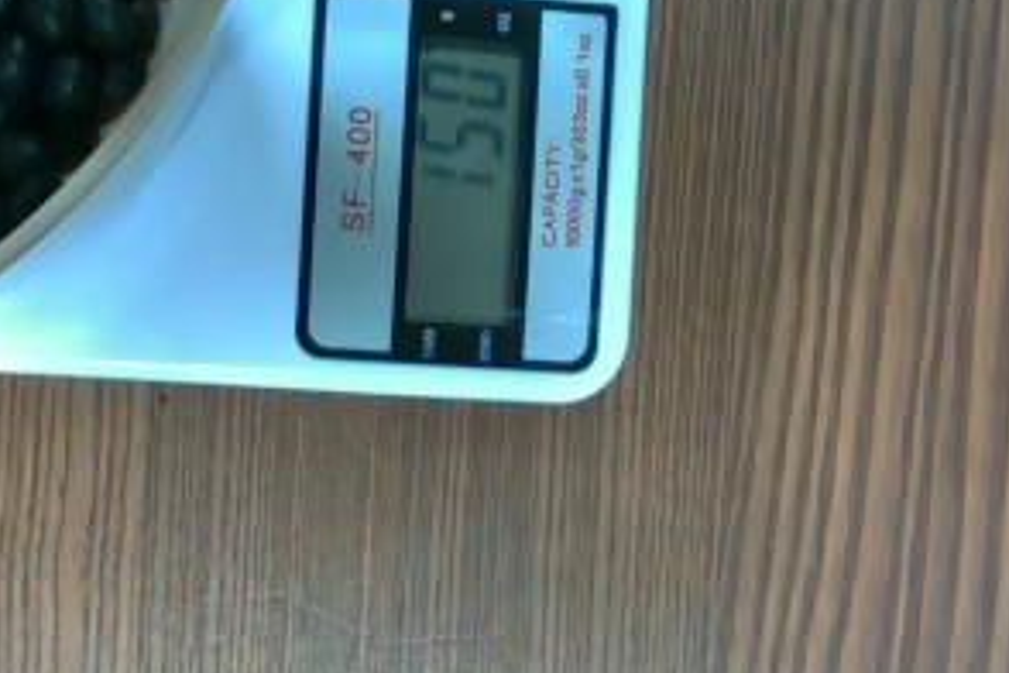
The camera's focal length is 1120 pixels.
- How wide should I open the fingers to get around the display? I need it in cm.
- 1.9 cm
- Along whichever side is longest, how long is the display? I need it in cm.
- 5.1 cm
